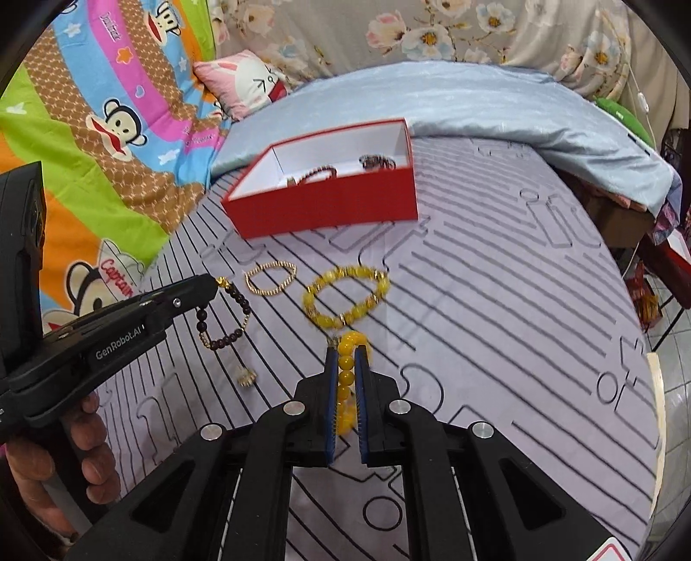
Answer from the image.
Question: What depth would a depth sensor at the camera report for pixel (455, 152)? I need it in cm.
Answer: 35.5cm

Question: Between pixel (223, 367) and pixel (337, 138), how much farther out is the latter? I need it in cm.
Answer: 15.4cm

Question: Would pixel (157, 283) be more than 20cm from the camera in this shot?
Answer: yes

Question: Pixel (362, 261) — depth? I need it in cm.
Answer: 25.9cm

